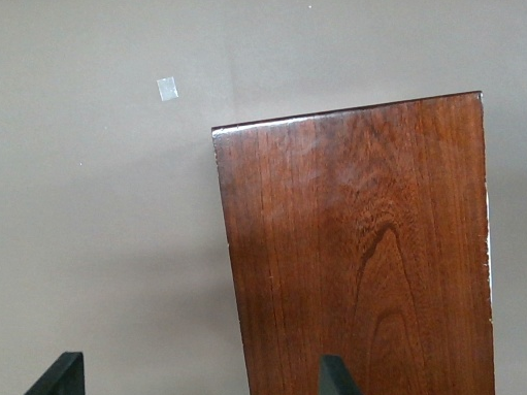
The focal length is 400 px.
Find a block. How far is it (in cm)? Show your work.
Location: (354, 207)
Edge pixels: (235, 289), (488, 255)
Span in the image = √((488 − 235)² + (289 − 255)²) = 255 px
Real span ≈ 25.3 cm
Depth = focal length × real span / span in the image = 400 × 25.3 / 255 = 39.7 cm
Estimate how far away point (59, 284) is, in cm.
60.6
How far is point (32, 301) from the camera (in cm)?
61.0
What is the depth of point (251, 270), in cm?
39.2
